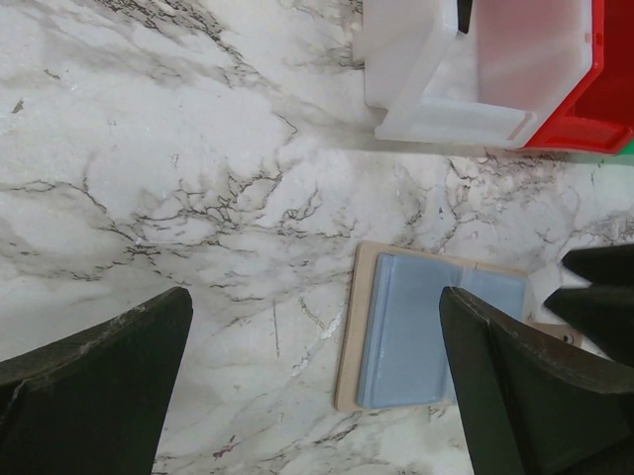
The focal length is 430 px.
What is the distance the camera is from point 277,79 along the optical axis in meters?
0.237

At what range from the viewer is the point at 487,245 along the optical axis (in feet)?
1.043

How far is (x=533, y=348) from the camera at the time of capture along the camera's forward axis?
87 millimetres

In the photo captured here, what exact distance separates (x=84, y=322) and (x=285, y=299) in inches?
3.87

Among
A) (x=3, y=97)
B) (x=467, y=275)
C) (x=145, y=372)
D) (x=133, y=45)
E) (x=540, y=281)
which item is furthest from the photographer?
(x=540, y=281)

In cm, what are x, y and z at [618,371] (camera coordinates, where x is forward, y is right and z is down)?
(7.4, 5.4, 2.4)

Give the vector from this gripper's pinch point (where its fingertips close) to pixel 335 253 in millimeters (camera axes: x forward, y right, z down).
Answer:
(107, 11, -11)

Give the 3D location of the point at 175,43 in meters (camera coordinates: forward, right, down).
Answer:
(0.212, -0.069, -0.095)

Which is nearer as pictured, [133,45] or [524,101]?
[133,45]

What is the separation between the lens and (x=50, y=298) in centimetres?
19.0

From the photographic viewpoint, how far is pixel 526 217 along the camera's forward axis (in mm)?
339

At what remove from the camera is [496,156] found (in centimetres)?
32.0

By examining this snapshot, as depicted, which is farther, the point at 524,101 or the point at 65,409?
the point at 524,101

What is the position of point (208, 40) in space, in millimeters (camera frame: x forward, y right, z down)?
(219, -54, -100)

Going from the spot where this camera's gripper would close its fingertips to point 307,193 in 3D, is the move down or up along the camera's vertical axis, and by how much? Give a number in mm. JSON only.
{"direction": "up", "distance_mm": 46}

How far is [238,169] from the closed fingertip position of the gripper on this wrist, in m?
0.105

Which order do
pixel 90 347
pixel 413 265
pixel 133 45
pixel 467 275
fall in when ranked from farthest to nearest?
pixel 467 275, pixel 413 265, pixel 133 45, pixel 90 347

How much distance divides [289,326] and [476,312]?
0.146 meters

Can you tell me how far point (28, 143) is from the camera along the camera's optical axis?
0.186 metres

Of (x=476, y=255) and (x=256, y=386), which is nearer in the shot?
(x=256, y=386)

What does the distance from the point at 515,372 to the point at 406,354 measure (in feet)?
0.615

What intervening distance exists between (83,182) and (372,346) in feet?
0.581

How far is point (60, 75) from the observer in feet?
0.626

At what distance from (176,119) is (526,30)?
0.733 ft

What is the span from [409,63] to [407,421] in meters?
0.224

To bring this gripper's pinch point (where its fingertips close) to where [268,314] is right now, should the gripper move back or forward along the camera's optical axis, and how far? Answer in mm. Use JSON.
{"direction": "forward", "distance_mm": 88}

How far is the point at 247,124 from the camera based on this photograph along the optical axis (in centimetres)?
23.0
